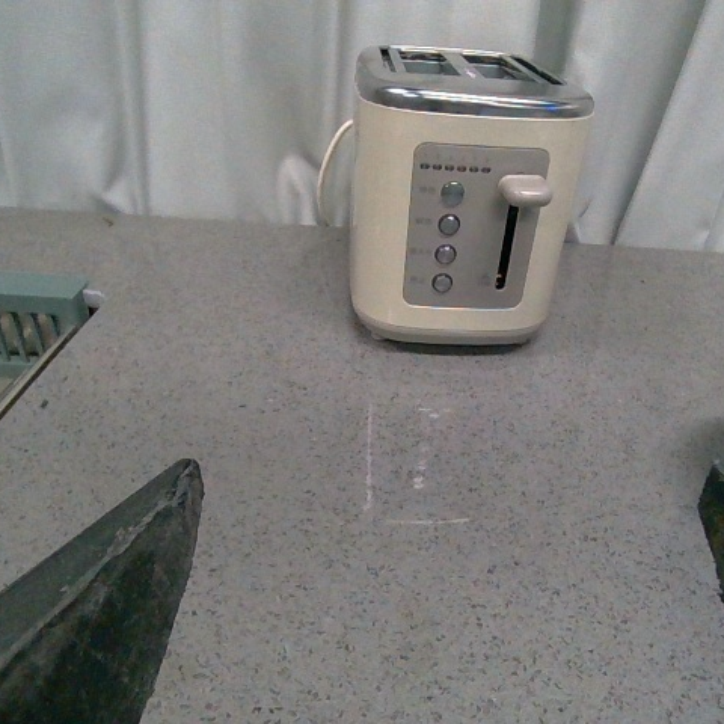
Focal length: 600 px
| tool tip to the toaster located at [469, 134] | 0.322 meters |
